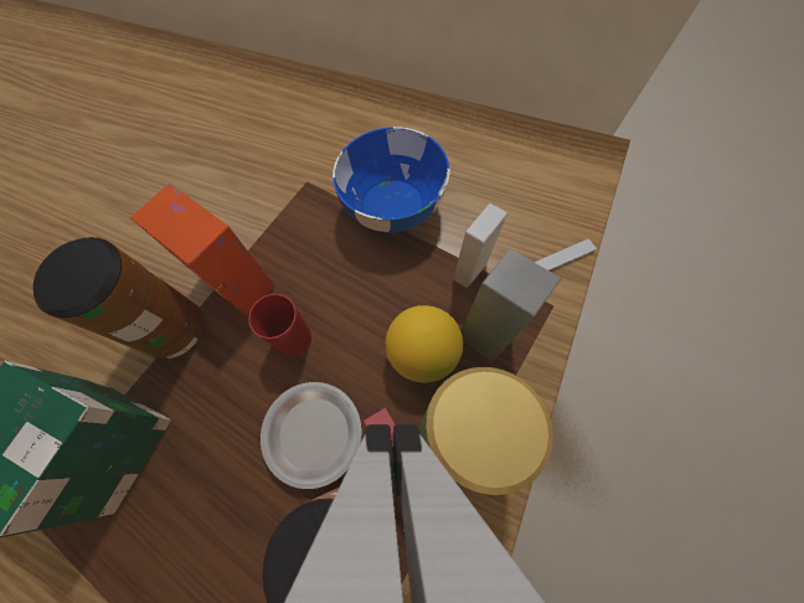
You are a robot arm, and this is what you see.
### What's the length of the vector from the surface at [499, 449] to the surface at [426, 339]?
About 0.10 m

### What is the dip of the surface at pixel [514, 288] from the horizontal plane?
About 0 deg

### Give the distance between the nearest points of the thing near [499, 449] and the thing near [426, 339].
About 0.01 m

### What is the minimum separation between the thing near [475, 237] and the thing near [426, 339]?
About 0.05 m

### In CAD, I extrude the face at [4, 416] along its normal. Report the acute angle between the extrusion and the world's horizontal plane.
About 90 deg

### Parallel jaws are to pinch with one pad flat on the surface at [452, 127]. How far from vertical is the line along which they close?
About 0 deg

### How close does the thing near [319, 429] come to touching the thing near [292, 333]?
About 0.03 m

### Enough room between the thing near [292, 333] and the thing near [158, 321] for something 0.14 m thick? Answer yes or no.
No

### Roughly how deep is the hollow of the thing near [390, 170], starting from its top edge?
About 0.05 m

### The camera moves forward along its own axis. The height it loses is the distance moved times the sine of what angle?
About 66 deg

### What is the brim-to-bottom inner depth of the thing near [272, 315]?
About 0.06 m

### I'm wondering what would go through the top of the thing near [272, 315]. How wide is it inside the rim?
About 0.04 m

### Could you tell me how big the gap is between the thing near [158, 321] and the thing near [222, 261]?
About 0.02 m

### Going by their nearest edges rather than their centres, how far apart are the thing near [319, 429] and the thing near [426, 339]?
About 0.05 m

